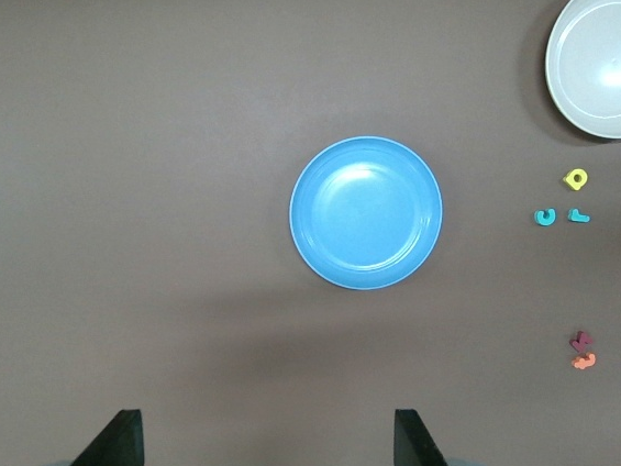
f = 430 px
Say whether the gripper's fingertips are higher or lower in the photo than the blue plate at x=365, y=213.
In the photo, the gripper's fingertips appear lower than the blue plate at x=365, y=213.
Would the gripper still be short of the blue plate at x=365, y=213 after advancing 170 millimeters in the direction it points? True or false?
true
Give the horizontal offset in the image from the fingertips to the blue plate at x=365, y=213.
Around 10.0 centimeters right.
